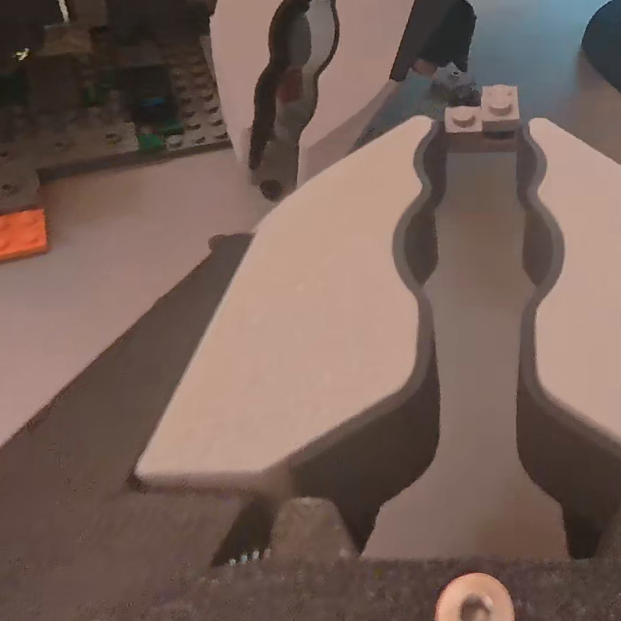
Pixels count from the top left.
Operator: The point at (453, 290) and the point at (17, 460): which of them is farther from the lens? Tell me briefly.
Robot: It would be the point at (453, 290).
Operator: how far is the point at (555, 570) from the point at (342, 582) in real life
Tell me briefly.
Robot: Best guess: 0.017 metres.
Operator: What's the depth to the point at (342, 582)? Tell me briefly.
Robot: Maybe 0.058 metres.
